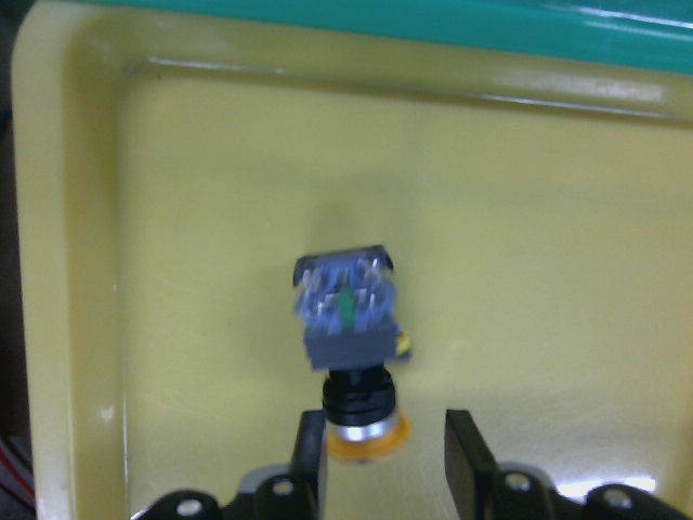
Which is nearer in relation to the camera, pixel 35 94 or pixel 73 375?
pixel 35 94

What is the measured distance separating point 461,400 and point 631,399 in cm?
8.9

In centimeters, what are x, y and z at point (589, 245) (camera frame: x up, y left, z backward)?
(0.5, -10.6, -22.4)

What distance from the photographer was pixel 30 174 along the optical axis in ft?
0.523

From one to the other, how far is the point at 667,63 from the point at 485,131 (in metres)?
0.070

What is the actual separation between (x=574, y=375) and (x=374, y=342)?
0.118 m

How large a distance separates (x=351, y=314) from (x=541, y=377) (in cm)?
11.4

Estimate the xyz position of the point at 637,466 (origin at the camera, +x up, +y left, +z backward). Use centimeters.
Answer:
(-10.8, -14.6, -25.6)

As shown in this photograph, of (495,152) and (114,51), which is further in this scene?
(495,152)

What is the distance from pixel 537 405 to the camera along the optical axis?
0.238 metres

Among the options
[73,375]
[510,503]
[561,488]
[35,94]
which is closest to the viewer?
[510,503]

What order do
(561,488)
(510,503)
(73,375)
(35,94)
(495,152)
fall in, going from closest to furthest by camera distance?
(510,503) < (35,94) < (73,375) < (495,152) < (561,488)

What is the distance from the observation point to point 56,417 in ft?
0.583

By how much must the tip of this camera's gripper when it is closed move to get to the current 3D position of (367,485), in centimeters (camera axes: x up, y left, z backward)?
(-4.7, 0.4, -7.4)

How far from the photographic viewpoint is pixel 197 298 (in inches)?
8.06

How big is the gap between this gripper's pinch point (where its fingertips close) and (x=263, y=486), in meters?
0.058

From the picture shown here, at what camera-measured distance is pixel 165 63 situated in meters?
0.170

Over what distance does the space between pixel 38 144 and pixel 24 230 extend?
0.028m

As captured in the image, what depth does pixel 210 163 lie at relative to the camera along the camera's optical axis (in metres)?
0.193

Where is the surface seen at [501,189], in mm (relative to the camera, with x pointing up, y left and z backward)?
(29, -63, -212)

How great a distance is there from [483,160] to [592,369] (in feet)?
0.379

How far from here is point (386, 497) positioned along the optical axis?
23.7cm

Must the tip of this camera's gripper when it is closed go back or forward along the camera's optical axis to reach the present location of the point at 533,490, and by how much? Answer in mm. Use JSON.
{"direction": "back", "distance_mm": 50}

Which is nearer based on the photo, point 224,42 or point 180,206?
point 224,42

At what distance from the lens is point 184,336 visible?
0.683 feet

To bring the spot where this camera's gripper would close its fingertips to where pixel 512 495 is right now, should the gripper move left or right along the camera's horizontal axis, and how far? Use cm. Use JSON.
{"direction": "right", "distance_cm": 2.4}

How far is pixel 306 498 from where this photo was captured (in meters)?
0.109
